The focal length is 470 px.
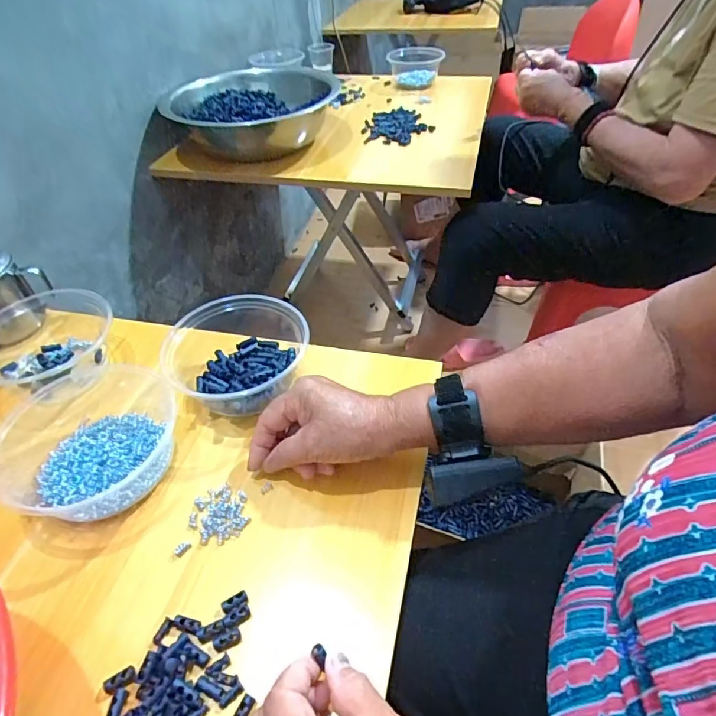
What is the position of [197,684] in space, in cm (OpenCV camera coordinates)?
(-10.2, 20.8, 30.1)

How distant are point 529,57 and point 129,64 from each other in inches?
27.13

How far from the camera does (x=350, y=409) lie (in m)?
0.367

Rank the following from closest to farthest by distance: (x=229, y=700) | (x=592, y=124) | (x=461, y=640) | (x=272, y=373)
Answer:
(x=229, y=700)
(x=461, y=640)
(x=272, y=373)
(x=592, y=124)

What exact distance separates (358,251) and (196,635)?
36.01 inches

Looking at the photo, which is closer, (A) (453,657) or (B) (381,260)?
(A) (453,657)

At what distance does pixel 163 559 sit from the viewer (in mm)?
361

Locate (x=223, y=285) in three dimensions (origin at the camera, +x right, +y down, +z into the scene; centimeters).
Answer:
(-32.6, -17.6, 114.3)

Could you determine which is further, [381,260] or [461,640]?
[381,260]

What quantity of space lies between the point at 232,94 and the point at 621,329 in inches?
32.81

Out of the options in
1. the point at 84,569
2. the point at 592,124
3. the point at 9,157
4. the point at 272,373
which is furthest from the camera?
the point at 592,124

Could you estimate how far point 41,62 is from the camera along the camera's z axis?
0.654 m

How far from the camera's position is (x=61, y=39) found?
672 millimetres

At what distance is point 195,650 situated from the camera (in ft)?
1.034

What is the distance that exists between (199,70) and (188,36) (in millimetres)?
56

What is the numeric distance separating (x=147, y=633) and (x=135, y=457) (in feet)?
0.466

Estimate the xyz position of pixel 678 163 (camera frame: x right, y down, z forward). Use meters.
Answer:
(0.462, -0.280, 0.683)

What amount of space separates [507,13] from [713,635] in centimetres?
259.7

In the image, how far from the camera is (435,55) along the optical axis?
42.21 inches

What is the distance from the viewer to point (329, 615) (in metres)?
0.334

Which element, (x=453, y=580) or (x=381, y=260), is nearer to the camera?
(x=453, y=580)

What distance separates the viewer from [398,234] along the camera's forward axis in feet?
4.421

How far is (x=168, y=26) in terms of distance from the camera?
85.3 centimetres
